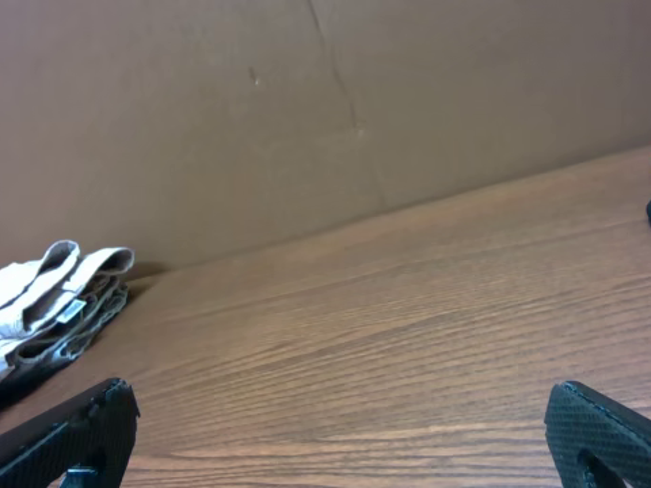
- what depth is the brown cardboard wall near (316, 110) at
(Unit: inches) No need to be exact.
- Depth: 23 in.
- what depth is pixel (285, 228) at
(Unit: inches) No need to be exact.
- Depth: 27 in.
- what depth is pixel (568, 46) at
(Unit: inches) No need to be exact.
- Depth: 19 in.
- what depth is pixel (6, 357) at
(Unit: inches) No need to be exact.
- Depth: 21 in.
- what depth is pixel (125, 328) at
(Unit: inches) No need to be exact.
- Depth: 25 in.
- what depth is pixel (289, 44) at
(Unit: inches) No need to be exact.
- Depth: 21 in.
